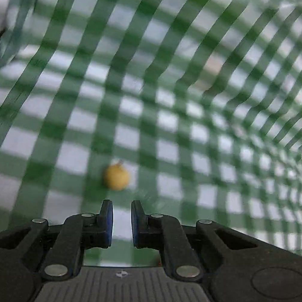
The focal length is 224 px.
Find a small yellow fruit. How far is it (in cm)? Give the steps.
Location: (116, 177)
Edges: (108, 166), (125, 188)
Size in the image = sqrt((125 - 108)^2 + (188 - 166)^2) = 28 px
Physical size ≈ 3.0 cm
Distance from the camera = focal length * physical size / size in the image = 224 * 3.0 / 28 = 24.0 cm
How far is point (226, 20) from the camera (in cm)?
29.8
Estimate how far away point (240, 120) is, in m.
0.443
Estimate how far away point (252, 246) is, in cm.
7.1
